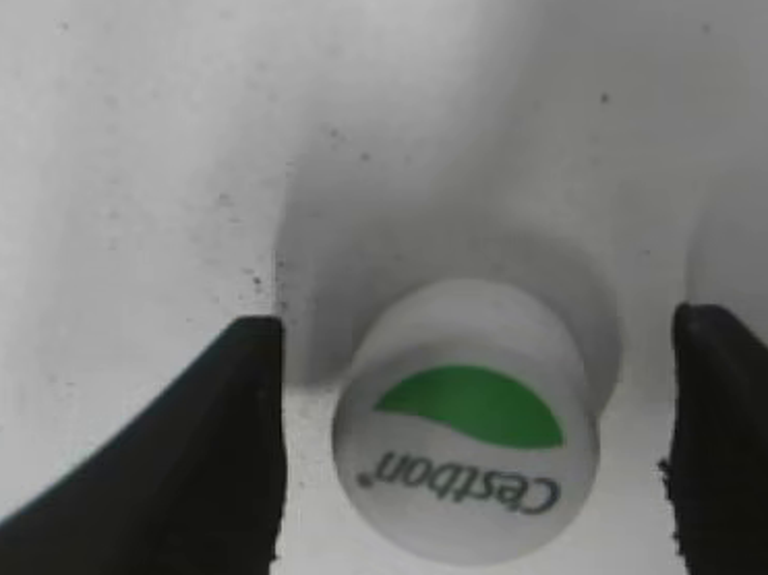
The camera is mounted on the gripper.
the white cap near x=466, y=445 width: 3 centimetres
the white cap near x=466, y=445 depth estimate: 11 centimetres
